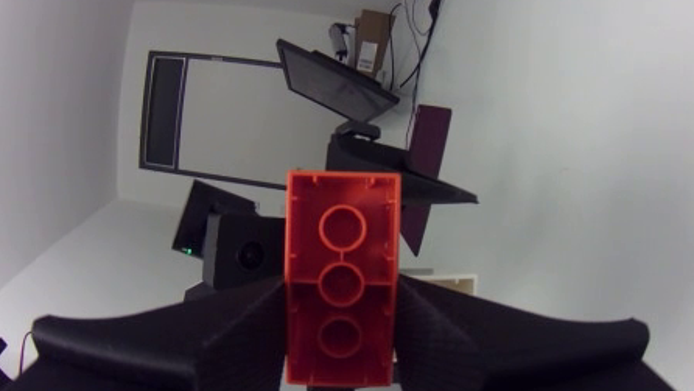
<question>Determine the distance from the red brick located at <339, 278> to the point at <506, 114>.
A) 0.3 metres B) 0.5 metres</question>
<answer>B)</answer>
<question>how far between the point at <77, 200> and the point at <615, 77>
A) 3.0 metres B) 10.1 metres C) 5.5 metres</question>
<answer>A)</answer>
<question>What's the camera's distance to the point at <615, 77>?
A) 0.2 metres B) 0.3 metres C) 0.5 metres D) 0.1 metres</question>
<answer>B)</answer>
